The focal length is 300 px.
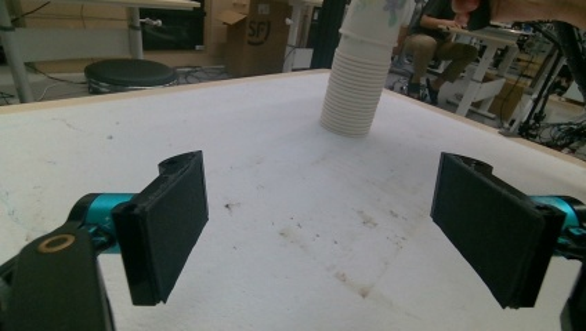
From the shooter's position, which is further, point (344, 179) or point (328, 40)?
point (328, 40)

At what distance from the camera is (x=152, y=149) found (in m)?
0.29

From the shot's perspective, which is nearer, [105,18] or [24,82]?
[24,82]

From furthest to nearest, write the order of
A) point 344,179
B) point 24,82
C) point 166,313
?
point 24,82, point 344,179, point 166,313

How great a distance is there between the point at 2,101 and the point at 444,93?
354.7 centimetres

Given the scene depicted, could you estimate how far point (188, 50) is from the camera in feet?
8.95

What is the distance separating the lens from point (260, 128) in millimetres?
376

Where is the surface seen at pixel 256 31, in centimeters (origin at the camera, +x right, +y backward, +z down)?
(-31.3, -253.8, -114.4)

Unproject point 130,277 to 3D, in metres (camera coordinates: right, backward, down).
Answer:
(-0.036, -0.066, 0.025)

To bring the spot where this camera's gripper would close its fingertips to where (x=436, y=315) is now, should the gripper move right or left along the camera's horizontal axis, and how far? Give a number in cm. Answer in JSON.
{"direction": "right", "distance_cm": 8.0}

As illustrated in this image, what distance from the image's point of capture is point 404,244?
0.24m

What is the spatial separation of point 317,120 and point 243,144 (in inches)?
5.50

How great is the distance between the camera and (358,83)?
369mm

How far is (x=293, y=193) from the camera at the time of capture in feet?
0.89

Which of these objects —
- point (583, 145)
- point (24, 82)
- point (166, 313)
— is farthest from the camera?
point (583, 145)

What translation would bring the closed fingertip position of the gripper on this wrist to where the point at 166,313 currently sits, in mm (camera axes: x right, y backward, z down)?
(-77, -45, 71)

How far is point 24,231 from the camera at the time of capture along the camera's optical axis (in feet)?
0.61

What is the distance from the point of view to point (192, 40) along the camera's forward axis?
2716mm

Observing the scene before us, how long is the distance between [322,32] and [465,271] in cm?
146.4

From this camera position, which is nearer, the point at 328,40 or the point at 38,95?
the point at 328,40

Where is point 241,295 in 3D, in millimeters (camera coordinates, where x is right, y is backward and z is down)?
(-30, -175, 76)

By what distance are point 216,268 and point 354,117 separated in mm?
271

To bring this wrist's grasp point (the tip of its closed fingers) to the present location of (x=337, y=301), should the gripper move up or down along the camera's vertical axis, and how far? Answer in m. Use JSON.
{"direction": "down", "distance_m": 0.076}

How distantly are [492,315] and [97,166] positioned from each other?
320mm

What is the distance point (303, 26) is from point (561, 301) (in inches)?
107.59

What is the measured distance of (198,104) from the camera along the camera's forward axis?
411mm

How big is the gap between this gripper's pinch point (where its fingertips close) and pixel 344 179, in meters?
0.20
